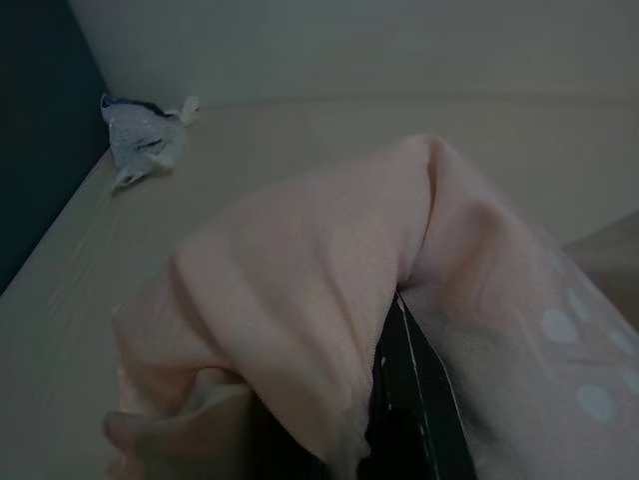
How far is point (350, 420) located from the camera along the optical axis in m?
0.064

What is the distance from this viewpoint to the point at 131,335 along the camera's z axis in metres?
0.098

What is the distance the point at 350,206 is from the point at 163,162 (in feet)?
2.711

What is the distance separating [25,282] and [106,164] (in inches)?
12.48

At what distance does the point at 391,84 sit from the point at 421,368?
0.976 metres

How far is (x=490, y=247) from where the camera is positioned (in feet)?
0.302

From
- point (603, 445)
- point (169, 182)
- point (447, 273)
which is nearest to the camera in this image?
point (603, 445)

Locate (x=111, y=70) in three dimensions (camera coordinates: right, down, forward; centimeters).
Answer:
(-48.9, -38.9, 93.9)

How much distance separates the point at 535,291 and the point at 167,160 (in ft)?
2.804

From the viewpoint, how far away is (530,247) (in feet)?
0.300

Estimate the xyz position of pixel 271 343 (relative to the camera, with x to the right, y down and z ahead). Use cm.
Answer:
(-0.9, 1.8, 7.0)

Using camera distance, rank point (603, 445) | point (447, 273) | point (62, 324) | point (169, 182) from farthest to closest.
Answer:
point (169, 182), point (62, 324), point (447, 273), point (603, 445)

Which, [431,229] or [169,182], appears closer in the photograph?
[431,229]

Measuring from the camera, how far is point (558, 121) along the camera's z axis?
2.931 feet

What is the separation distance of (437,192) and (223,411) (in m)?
0.074

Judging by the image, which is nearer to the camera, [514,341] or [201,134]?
[514,341]

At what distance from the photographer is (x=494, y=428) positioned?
0.071m

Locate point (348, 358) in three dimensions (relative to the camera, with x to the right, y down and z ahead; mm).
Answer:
(4, 20, 68)

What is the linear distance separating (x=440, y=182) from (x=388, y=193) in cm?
1.9

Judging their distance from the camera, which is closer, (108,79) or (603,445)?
(603,445)

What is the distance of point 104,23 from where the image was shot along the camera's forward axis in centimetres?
86.7

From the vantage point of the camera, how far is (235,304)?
0.257 feet

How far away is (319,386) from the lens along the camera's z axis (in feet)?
0.213
